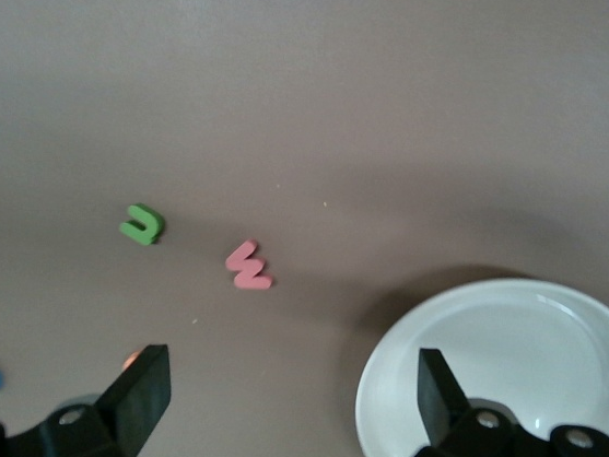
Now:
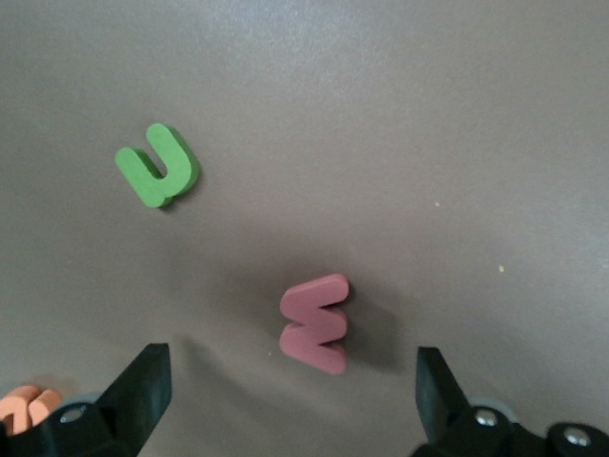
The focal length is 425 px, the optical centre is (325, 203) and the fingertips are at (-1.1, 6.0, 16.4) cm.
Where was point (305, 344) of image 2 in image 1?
[247, 279]
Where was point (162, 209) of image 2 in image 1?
[152, 243]
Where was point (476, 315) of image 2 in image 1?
[325, 232]
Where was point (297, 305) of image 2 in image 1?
[234, 262]
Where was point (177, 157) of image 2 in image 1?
[148, 218]
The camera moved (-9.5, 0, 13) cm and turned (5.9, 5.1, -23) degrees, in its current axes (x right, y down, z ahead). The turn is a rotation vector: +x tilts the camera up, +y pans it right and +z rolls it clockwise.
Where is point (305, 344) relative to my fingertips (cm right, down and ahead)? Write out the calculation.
In image 1: (247, 279)
Lens distortion: small
With the camera's turn undone = (247, 279) rotated by (-5.9, -5.1, 23) degrees = (172, 280)
Parallax in x = 172 - 305 = -133 px
Pixels from centre = 172 - 325 = -153 px
Depth = (focal length · move right - pixels from centre · move ahead) / parallax = (425 · (-9.5) - (-153) · 13) / (-133) = (-4037.5 - (-1989)) / (-133) = -2048.5 / (-133) = 15.4 cm
Right of the camera = (x - centre x) · depth / focal length = (305 - 325) · 15.4 / 425 = -0.7 cm
Down from the camera = (y - centre y) · depth / focal length = (344 - 203) · 15.4 / 425 = 5.1 cm
From the fingertips = (right, down, depth) - fingertips = (-0.7, 5.1, 15.4) - (-1.1, 6.0, 16.4) = (0.4, -0.9, -1.0) cm
If I closed now, would that point be between the fingertips? yes
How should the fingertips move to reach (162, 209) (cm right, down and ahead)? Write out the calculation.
In image 1: (152, 243)
Lens distortion: small
With the camera's turn undone = (152, 243) rotated by (-5.9, -5.1, 23) degrees = (95, 207)
Parallax in x = 95 - 162 = -67 px
Pixels from centre = 95 - 325 = -230 px
Depth = (focal length · move right - pixels from centre · move ahead) / parallax = (425 · (-9.5) - (-230) · 13) / (-67) = (-4037.5 - (-2990)) / (-67) = -1047.5 / (-67) = 15.6 cm
Right of the camera = (x - centre x) · depth / focal length = (162 - 325) · 15.6 / 425 = -6.0 cm
Down from the camera = (y - centre y) · depth / focal length = (209 - 203) · 15.6 / 425 = 0.2 cm
From the fingertips = (right, down, depth) - fingertips = (-6.0, 0.2, 15.6) - (-1.1, 6.0, 16.4) = (-4.9, -5.8, -0.8) cm
If I closed now, would that point be between the fingertips? no
